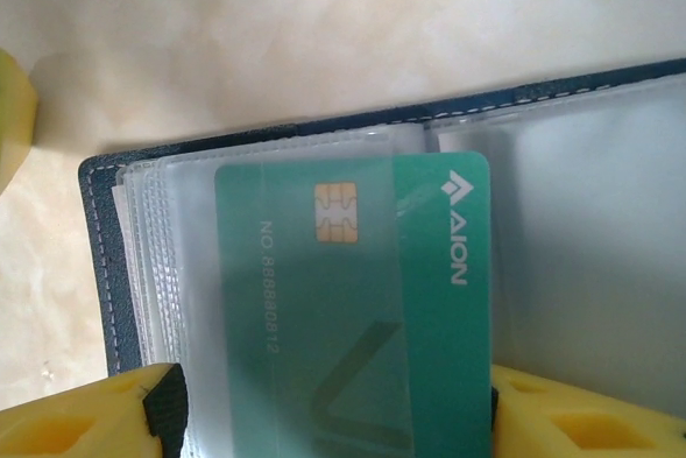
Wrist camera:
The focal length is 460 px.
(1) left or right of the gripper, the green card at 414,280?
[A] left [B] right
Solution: B
